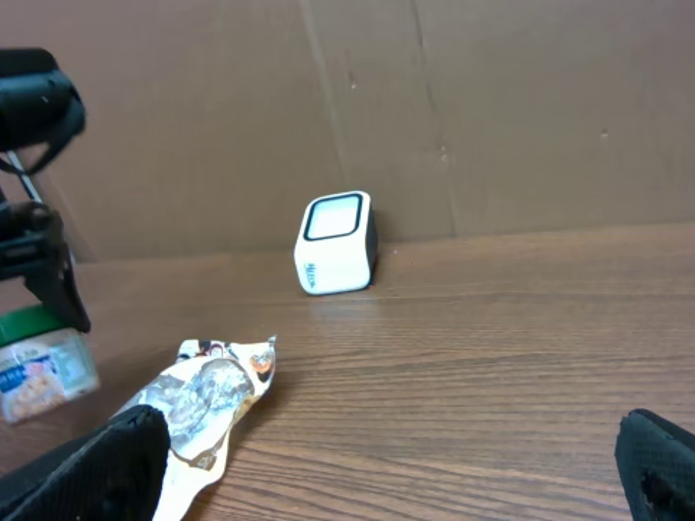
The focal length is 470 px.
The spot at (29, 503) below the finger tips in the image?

Yes

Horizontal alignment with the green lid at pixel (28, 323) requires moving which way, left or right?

Left

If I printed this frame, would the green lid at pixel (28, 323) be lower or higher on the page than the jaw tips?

Higher

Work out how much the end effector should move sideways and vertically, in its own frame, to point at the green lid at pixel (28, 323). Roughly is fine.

Left by 11 in, down by 5 in

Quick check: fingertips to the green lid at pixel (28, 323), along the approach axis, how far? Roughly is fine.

About 9 in

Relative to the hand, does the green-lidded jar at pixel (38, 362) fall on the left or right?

Left

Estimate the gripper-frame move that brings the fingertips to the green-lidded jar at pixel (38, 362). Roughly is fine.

Left by 10 in, down by 5 in, forward by 8 in

